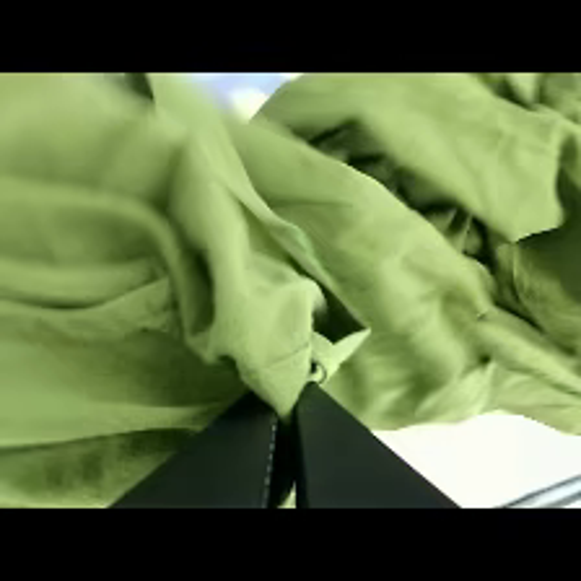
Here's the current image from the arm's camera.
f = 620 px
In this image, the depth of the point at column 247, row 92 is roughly 34.6 centimetres.
